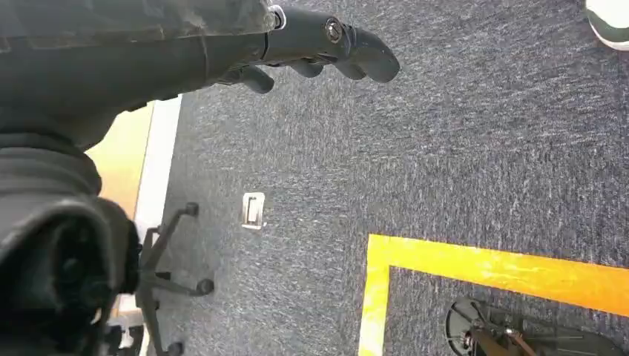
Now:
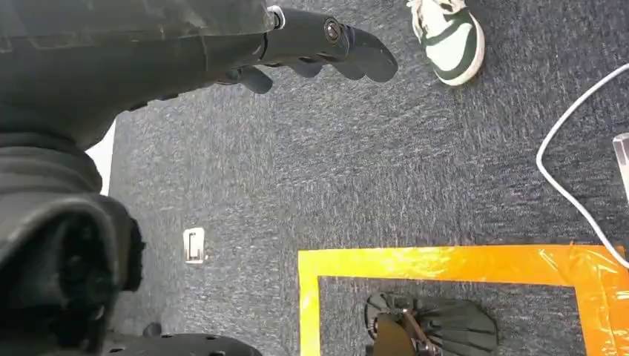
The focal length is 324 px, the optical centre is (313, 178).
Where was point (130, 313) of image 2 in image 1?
[186, 265]
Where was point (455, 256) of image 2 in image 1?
[587, 276]
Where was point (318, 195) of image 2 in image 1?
[401, 175]
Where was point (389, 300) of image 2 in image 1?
[483, 312]
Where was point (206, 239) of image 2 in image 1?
[266, 206]
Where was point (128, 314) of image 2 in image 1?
[184, 266]
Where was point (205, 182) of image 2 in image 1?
[270, 146]
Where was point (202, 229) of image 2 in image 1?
[263, 194]
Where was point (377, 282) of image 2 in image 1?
[466, 287]
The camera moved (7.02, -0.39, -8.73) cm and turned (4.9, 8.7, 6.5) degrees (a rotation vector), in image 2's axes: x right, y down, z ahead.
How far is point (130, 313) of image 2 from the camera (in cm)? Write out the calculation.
Same point in image 1: (186, 265)
Lens distortion: small
With the camera's turn undone = (186, 265) rotated by (-4.9, -8.7, -6.5) degrees = (134, 322)
Disparity in y = 322 - 313 = 9 px, too small to triangulate
Depth ≈ 139.4 cm
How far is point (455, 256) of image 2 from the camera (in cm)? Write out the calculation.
Same point in image 1: (587, 276)
Lens distortion: small
With the camera's turn undone = (587, 276) rotated by (-4.9, -8.7, -6.5) degrees = (527, 268)
Disparity in x = 527 - 455 = 72 px
Pixels from centre = 527 - 313 = 214 px
Depth = (focal length * move right - pixels from centre * move ahead) / disparity = (324 * 7.02 - 214 * (-8.73)) / 72 = (2274.48 - (-1868.22)) / 72 = 4142.7 / 72 = 57.5 cm
